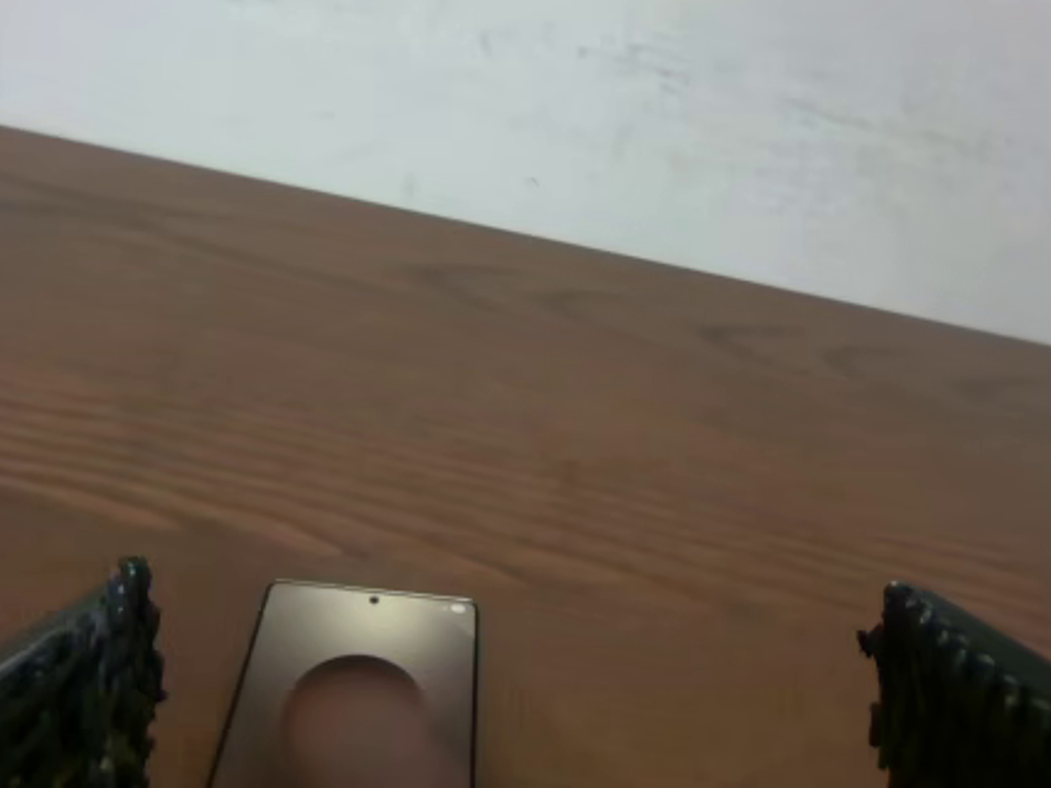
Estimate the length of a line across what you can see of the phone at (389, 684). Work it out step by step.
Actual size: about 7.9 cm
Opposite edges: (239, 684), (476, 684)
Size in pixels = 476 - 239 = 237 px
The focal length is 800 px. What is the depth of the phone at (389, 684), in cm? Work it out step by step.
Depth = focal length * actual size / size in pixels = 800 * 7.9 / 237 = 26.7 cm
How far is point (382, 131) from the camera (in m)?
0.579
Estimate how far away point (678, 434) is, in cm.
43.9
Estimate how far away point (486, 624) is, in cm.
30.4
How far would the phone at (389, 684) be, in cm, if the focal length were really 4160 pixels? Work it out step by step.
Depth = focal length * actual size / size in pixels = 4160 * 7.9 / 237 = 138.7 cm
